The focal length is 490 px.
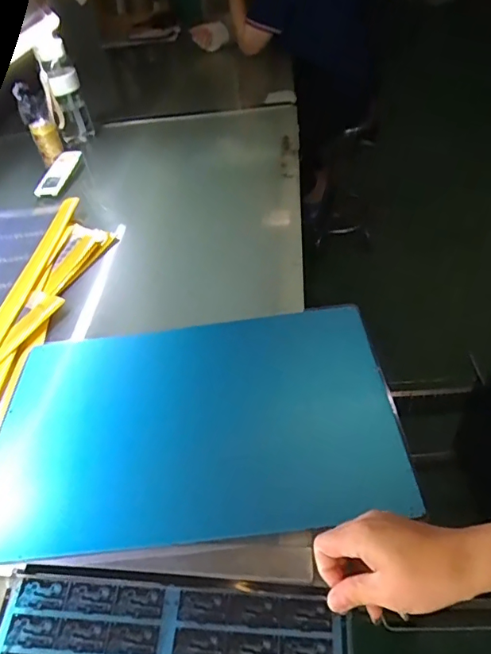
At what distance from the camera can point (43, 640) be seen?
40.0cm

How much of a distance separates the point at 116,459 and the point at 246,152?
899 millimetres

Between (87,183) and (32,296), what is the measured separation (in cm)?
56.9

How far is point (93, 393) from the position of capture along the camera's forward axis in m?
0.59

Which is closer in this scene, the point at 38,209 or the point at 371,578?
the point at 371,578

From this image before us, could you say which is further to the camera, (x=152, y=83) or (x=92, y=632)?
(x=152, y=83)

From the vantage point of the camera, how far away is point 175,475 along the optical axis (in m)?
0.53

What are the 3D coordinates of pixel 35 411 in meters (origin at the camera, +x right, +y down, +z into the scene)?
(-0.251, 0.101, 0.584)

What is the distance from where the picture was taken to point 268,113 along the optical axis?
1.13 meters

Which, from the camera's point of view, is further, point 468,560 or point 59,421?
point 59,421

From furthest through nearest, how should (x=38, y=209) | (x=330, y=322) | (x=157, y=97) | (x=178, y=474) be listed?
(x=157, y=97) → (x=38, y=209) → (x=330, y=322) → (x=178, y=474)

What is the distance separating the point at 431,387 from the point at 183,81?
4.107ft

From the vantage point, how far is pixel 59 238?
810 mm

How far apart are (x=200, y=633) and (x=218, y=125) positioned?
3.549ft

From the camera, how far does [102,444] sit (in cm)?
55.1

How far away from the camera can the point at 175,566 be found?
430 millimetres

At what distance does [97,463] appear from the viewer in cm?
53.7

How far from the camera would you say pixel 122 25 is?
161.3 cm

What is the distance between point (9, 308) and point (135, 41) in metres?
1.31

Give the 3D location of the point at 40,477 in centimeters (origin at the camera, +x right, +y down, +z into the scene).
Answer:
(-22.1, 16.2, 52.7)

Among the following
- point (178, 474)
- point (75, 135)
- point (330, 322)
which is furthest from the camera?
point (75, 135)

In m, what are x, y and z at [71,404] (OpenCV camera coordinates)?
(-0.208, 0.093, 0.587)

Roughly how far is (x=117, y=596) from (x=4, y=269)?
553 mm
